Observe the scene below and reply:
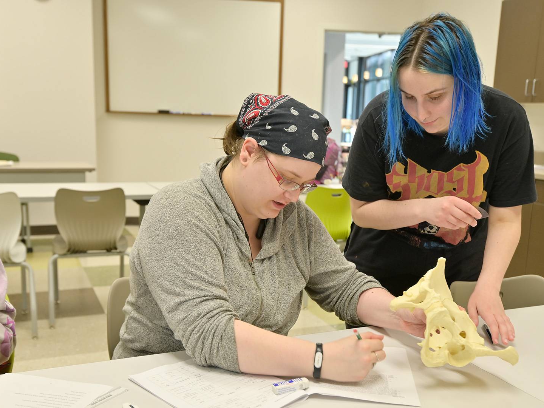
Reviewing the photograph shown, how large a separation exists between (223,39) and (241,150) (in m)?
5.18

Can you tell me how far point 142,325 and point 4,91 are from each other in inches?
197

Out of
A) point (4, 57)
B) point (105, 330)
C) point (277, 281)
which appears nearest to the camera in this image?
point (277, 281)

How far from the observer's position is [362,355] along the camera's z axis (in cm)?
105

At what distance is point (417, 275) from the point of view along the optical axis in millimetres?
1665

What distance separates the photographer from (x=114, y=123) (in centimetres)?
590

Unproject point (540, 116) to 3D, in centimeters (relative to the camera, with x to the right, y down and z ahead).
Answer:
(241, -79, 461)

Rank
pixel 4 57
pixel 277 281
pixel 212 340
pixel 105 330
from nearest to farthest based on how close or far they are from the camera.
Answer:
pixel 212 340 → pixel 277 281 → pixel 105 330 → pixel 4 57

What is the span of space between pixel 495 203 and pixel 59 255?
8.48 feet

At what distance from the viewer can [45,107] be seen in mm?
5448

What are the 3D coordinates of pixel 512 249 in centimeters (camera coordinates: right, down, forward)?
(68, 13, 144)

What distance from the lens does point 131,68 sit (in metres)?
5.80

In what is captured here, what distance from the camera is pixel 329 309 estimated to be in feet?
4.81

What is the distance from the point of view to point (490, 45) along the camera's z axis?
5.16 meters

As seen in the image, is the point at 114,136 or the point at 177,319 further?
the point at 114,136

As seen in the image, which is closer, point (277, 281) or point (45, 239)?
point (277, 281)

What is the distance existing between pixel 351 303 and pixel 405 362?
25cm

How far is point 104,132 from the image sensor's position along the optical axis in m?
5.88

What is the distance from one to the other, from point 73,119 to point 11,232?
2.86 metres

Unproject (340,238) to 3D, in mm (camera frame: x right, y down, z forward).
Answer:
(500, 253, 3723)

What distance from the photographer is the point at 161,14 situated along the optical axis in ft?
18.9

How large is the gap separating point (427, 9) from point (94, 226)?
16.9ft

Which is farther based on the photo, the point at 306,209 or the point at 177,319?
the point at 306,209
